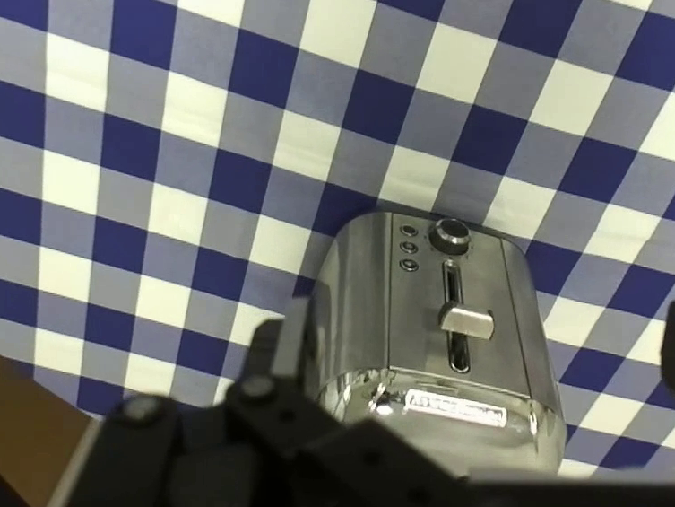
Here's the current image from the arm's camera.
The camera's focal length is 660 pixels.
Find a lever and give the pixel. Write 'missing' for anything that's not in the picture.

468,320

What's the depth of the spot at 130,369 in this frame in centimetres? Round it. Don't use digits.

Fifty-nine centimetres

